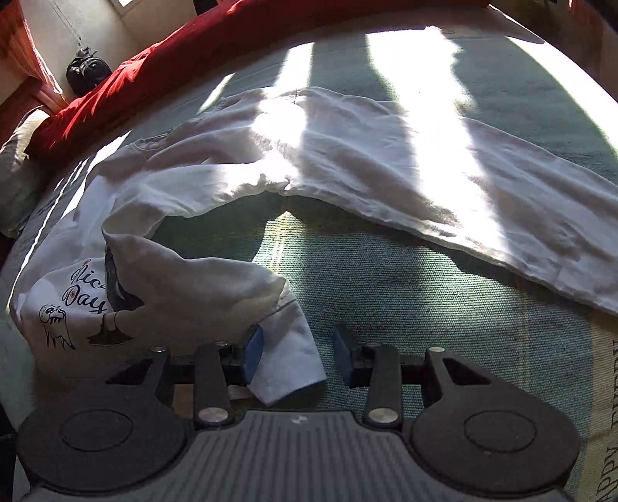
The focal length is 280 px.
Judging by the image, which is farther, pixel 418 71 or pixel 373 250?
pixel 418 71

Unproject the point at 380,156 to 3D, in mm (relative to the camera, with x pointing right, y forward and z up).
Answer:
(65, 210, 86)

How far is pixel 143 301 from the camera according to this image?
131mm

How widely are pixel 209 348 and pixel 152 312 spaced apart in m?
0.054

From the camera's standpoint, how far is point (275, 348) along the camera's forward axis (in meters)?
0.140

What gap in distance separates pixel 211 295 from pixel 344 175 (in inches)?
5.39

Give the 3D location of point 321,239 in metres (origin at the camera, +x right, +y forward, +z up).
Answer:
(0.015, 0.191, 0.017)

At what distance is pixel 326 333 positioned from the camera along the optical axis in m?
0.158

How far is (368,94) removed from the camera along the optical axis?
26.4 cm

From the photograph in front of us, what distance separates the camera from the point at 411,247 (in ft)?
0.551

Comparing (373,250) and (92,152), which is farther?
(92,152)

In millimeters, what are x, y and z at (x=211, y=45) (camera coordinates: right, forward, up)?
(-207, 512, 520)

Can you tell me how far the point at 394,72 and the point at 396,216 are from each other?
0.226 m

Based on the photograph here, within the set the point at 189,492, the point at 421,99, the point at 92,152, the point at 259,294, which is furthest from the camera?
the point at 92,152

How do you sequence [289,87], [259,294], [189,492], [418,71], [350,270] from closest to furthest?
[189,492] → [259,294] → [350,270] → [418,71] → [289,87]

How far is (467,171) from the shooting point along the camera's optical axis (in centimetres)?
17.8

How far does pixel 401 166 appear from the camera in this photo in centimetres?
19.9

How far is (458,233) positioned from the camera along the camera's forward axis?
0.158 meters

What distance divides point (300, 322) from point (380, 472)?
0.342 feet

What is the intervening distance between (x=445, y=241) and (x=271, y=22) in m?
0.620

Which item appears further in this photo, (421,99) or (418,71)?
(418,71)

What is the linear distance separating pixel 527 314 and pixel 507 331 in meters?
0.017

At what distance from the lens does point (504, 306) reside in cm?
13.1
